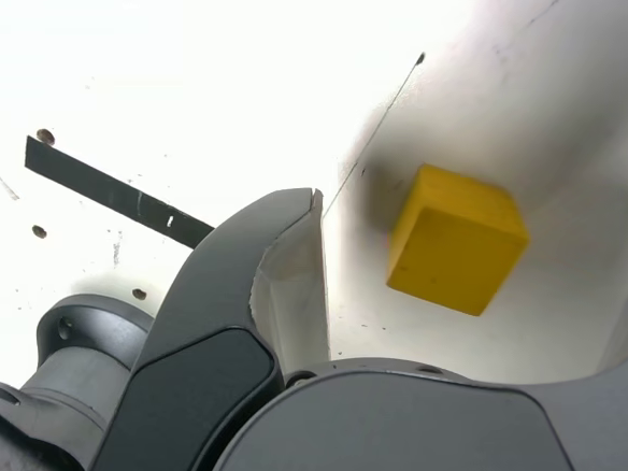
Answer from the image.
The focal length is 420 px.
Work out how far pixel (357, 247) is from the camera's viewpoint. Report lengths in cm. about 20.8 cm
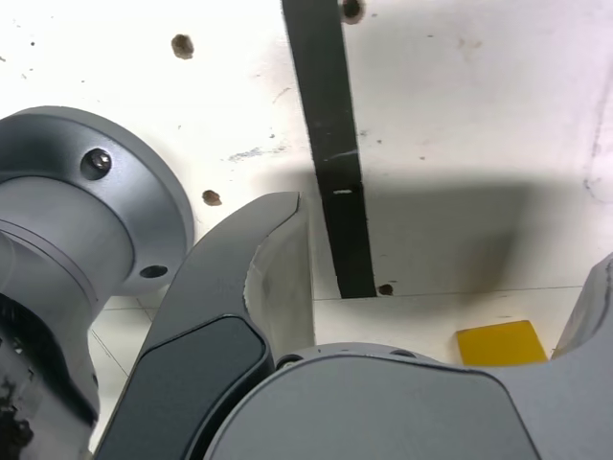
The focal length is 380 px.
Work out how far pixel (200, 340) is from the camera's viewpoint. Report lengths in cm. about 7.2 cm
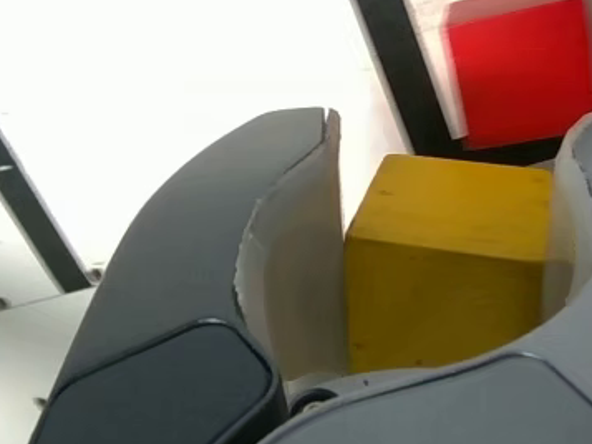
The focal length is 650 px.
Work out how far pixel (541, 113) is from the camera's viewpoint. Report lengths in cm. about 18.5 cm
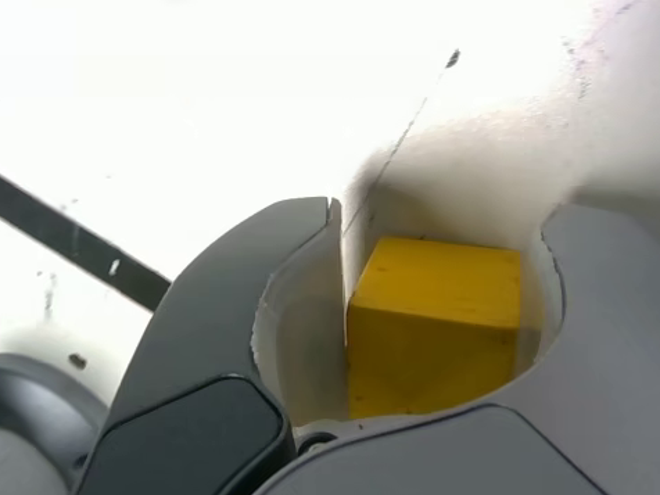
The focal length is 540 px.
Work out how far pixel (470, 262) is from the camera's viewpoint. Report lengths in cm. about 14.7 cm
